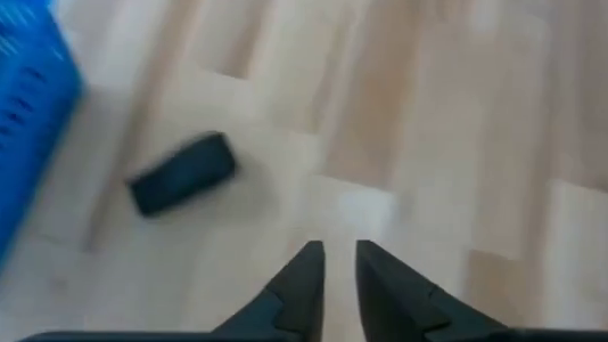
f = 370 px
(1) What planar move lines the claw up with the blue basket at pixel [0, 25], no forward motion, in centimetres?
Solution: left: 15.7 / up: 7.1
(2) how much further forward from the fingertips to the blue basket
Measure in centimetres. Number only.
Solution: 9.3
